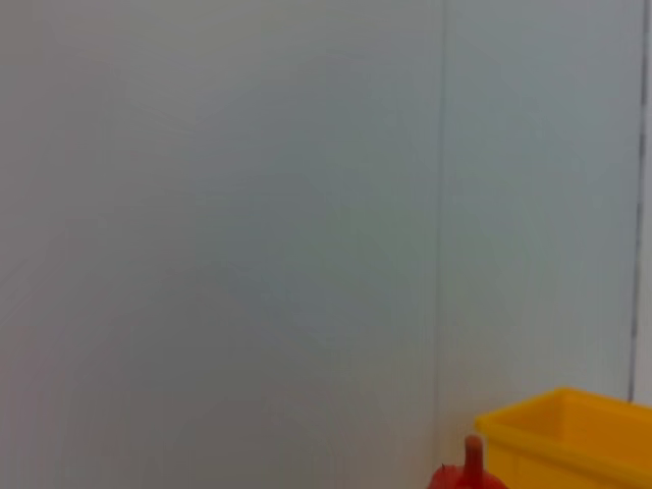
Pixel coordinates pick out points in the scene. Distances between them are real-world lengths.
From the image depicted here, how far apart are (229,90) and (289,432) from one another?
0.223 m

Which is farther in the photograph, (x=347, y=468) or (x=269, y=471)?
(x=347, y=468)

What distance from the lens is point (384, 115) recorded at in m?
0.456

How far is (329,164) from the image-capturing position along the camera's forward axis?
0.422 meters

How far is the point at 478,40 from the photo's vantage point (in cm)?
52.8

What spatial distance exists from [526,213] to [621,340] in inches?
10.99

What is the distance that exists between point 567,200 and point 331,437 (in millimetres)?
373

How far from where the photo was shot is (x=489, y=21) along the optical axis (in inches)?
21.22

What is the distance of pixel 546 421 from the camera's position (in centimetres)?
53.4

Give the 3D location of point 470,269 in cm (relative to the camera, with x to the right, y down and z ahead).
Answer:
(13.1, 2.0, 53.9)

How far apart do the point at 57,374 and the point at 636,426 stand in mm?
445

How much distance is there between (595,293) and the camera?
2.307 feet

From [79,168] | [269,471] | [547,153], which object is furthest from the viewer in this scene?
[547,153]

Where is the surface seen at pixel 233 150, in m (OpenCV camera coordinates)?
(-0.050, -0.058, 0.369)

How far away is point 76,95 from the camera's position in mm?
305

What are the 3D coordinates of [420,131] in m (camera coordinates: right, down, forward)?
(0.079, -0.090, 0.484)

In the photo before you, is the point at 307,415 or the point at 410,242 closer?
the point at 307,415

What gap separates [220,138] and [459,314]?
0.275 metres

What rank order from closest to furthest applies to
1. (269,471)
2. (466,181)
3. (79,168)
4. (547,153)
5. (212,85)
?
1. (79,168)
2. (212,85)
3. (269,471)
4. (466,181)
5. (547,153)

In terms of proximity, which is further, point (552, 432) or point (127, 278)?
point (552, 432)

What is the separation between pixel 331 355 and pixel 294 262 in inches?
2.96

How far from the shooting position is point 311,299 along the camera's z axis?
0.418 metres

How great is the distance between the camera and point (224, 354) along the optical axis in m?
0.374
